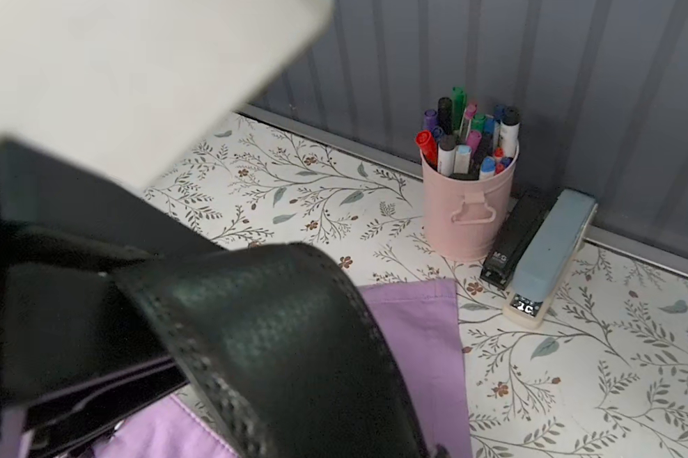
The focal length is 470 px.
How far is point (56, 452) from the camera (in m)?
0.111
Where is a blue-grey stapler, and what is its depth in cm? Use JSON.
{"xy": [546, 258], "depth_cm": 43.3}
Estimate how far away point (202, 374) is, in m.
0.078
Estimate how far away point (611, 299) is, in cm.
47.1
